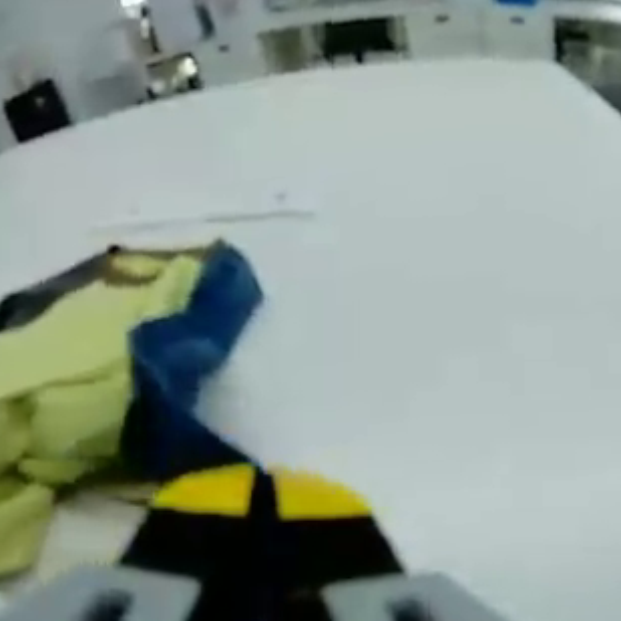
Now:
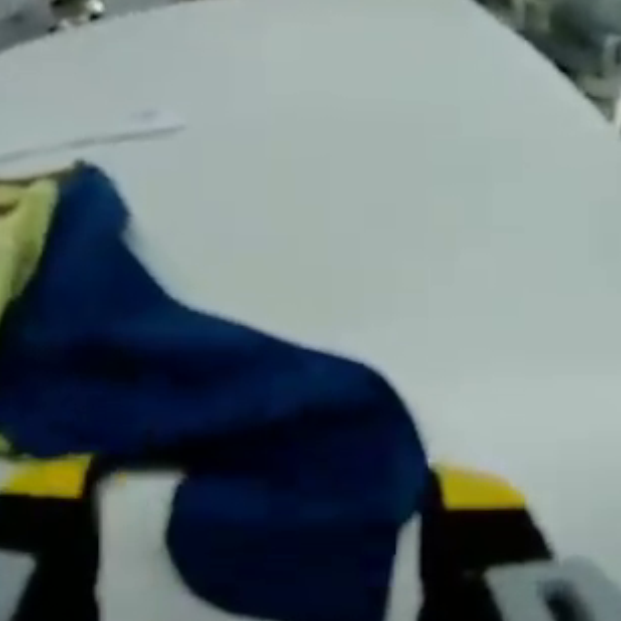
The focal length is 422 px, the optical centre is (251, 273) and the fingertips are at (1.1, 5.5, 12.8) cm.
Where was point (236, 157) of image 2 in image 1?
[364, 242]
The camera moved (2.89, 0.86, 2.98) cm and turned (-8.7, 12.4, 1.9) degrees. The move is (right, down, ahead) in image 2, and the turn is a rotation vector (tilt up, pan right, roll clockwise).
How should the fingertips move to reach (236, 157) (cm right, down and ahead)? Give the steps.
In image 1: (364, 242)
Lens distortion: too large to triangulate
Depth by eye ≈ 32.1 cm
Right of the camera ≈ -1.2 cm
Down from the camera ≈ -9.0 cm
Offset = (right, down, depth) - fingertips = (-1.2, -9.0, 32.1) - (1.1, 5.5, 12.8) = (-2.3, -14.5, 19.3) cm
Between the fingers? no
